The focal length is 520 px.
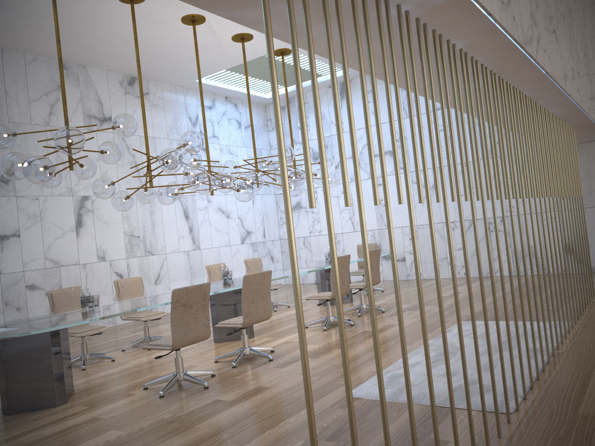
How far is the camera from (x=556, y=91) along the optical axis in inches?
201

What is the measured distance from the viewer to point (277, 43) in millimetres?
9760

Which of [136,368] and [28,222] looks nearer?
[136,368]

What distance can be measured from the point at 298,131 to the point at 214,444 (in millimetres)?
10909

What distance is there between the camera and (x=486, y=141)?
3579 millimetres

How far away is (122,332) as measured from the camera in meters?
8.94

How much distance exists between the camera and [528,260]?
34.6 ft

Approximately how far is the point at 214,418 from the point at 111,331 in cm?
572

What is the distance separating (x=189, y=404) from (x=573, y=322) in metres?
4.20

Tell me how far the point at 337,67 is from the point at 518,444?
987cm

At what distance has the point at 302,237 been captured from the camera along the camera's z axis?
13.8 metres

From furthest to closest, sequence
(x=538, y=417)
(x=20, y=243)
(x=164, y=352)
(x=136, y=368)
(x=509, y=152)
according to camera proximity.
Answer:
(x=20, y=243)
(x=164, y=352)
(x=136, y=368)
(x=509, y=152)
(x=538, y=417)

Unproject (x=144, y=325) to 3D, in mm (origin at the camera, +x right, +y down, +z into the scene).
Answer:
(-2208, 1484, 7458)

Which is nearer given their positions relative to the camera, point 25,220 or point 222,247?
point 25,220

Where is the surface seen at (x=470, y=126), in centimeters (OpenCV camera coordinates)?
(111, -62, 330)

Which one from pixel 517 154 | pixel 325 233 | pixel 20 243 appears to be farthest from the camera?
pixel 325 233

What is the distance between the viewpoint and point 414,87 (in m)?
2.61

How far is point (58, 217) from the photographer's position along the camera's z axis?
9.10 metres

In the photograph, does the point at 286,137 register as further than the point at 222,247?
Yes

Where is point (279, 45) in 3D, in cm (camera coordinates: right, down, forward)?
(-35, -341, 986)

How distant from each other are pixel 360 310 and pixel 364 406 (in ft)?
13.4

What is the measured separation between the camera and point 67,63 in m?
9.54

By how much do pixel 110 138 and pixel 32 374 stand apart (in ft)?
20.5
